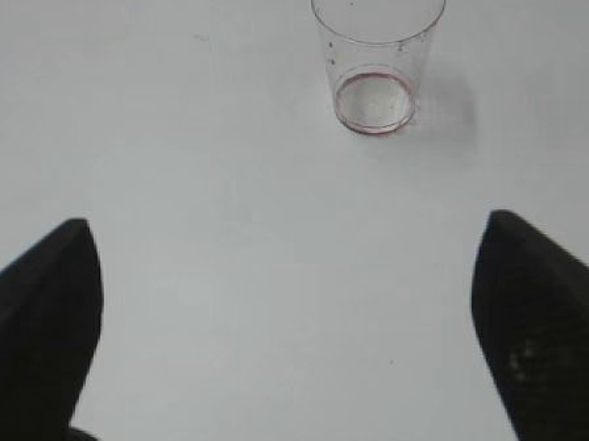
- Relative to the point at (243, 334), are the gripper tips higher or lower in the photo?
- higher
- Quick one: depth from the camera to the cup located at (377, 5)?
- 39.7 centimetres
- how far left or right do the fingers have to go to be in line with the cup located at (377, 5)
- right 5.9 centimetres
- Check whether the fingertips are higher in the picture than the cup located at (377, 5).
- no
